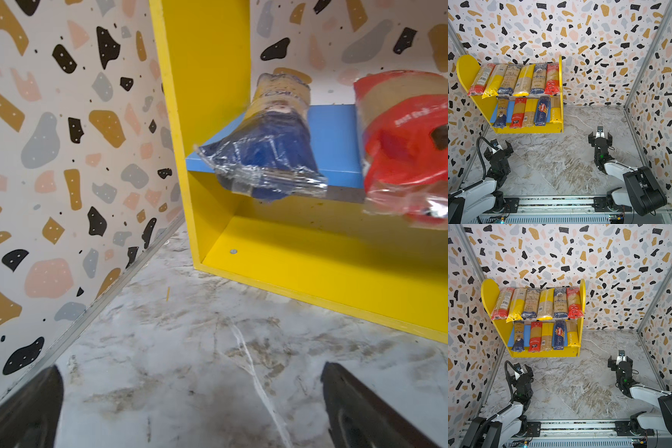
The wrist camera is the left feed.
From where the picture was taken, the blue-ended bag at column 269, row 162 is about 170 millimeters away.
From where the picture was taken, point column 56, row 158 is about 290 millimeters away.
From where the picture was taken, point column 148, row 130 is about 423 millimeters away.
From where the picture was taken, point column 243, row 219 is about 401 millimeters away.
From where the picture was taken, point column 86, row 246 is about 342 millimeters away.
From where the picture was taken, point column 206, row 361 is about 238 millimeters away.
